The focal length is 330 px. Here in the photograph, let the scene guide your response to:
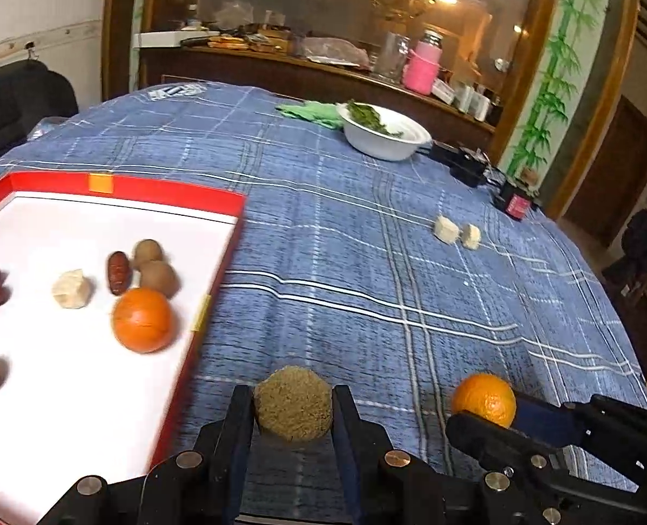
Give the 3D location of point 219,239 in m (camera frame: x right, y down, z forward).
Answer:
(-0.077, -0.019, 0.241)

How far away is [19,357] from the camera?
119 millimetres

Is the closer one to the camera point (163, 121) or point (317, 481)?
point (317, 481)

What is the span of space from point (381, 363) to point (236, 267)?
0.116 metres

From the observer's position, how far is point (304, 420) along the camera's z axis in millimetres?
102

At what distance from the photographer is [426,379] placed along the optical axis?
0.633ft

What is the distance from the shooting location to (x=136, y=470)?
0.105m

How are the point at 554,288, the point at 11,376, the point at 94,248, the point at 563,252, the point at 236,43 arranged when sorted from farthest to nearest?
the point at 236,43 → the point at 563,252 → the point at 554,288 → the point at 94,248 → the point at 11,376

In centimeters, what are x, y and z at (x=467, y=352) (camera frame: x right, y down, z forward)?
(10.7, 6.2, 22.2)

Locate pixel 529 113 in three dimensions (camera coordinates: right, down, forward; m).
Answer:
(0.635, -0.478, 0.803)

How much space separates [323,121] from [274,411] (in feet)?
1.806

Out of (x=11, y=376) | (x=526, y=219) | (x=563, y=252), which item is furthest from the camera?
(x=526, y=219)

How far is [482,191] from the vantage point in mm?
531

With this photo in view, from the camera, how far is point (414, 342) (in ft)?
0.706

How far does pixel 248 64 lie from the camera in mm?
829

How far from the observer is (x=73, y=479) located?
8.9cm

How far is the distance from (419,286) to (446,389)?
0.314 feet

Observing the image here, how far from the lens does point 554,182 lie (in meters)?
0.819

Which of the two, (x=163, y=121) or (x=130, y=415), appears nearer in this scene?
(x=130, y=415)

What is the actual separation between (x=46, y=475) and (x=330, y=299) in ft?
0.654

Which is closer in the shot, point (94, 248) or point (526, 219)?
point (94, 248)

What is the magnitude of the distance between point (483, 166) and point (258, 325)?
490mm

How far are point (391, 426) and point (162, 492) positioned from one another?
13.4 cm
